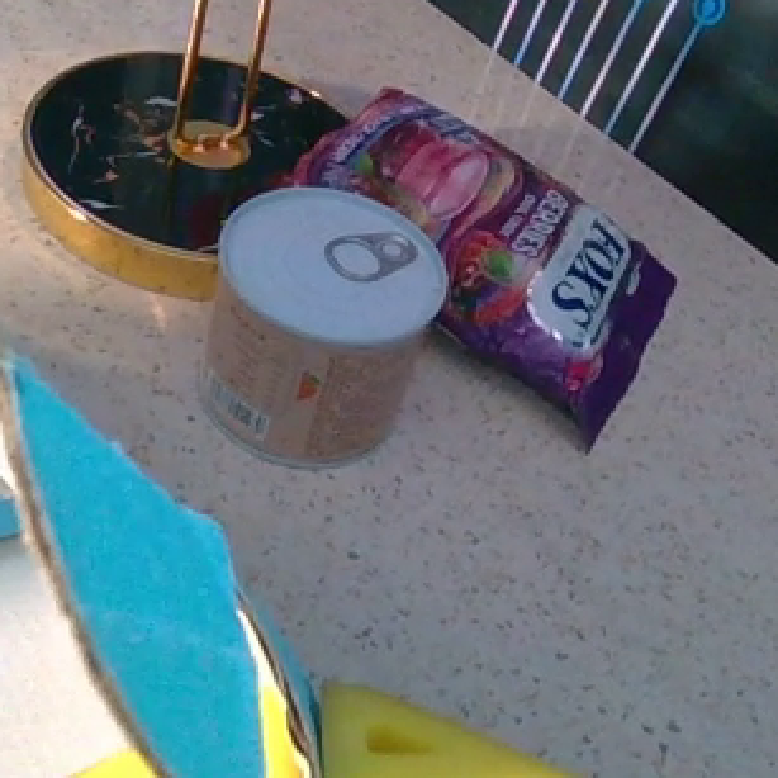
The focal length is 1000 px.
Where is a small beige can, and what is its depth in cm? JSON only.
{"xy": [330, 297], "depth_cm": 31.3}
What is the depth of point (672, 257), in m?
0.483
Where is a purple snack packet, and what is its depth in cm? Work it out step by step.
Location: (556, 297)
Endpoints: (344, 126), (637, 363)
Span in pixels = √((637 - 344)² + (363 - 126)²) = 377 px
True span ≈ 15.8 cm
Distance = focal length · true span / span in pixels = 1000 · 15.8 / 377 = 41.9 cm
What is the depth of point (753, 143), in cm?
49.2
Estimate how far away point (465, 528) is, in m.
0.338
